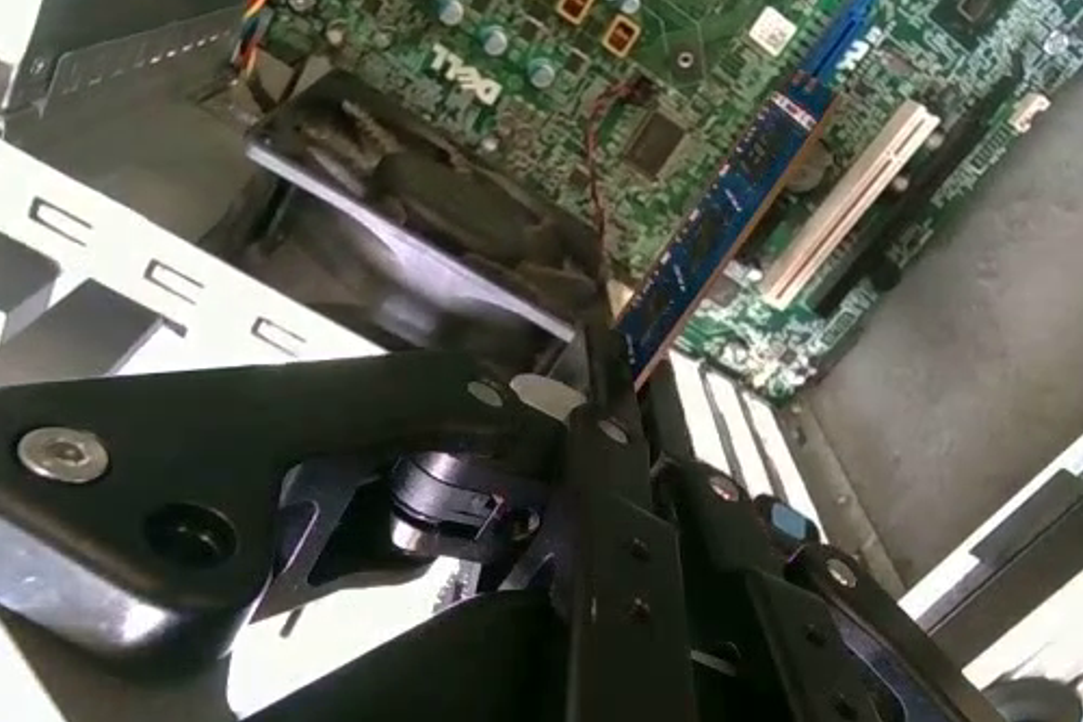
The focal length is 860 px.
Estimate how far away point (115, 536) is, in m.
0.067
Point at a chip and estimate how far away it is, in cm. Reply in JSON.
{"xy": [659, 135], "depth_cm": 30.9}
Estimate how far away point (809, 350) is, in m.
0.357
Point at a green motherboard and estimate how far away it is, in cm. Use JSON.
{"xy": [596, 42], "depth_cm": 29.3}
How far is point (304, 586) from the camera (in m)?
0.094
